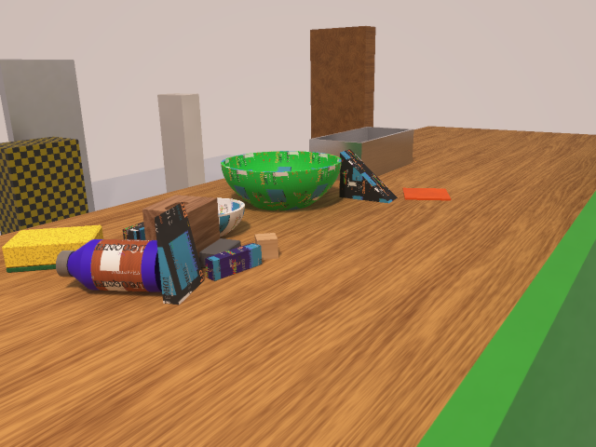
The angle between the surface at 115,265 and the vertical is 21 deg.
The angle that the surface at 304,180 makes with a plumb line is 14 deg.
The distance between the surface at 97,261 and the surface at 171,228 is 3.5 in.
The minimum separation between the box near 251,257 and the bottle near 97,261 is 1.4 in.
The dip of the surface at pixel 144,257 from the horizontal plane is 49 deg.
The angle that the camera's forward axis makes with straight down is 73 deg.
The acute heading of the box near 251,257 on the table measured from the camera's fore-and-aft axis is 46 deg.
